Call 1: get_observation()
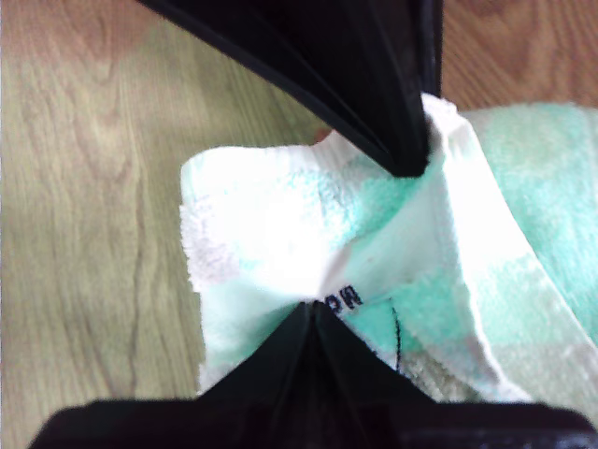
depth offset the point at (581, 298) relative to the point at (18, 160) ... -6.9 cm.
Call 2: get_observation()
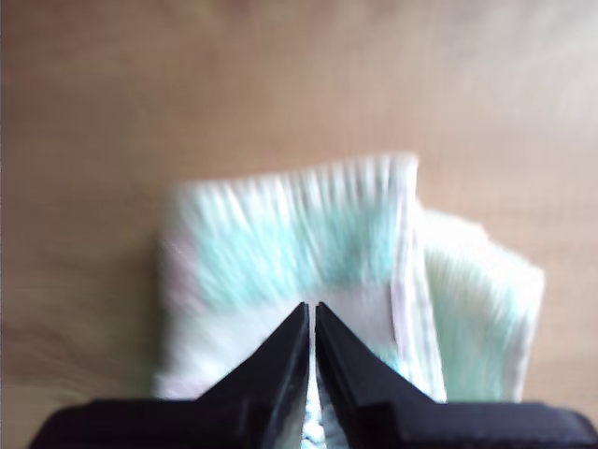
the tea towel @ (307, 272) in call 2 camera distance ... 14.7 cm.
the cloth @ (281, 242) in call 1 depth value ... 13.0 cm.
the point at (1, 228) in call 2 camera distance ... 17.0 cm.
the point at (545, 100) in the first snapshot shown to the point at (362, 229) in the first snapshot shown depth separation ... 3.4 cm.
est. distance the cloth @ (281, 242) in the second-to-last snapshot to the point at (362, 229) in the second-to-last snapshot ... 2.5 cm.
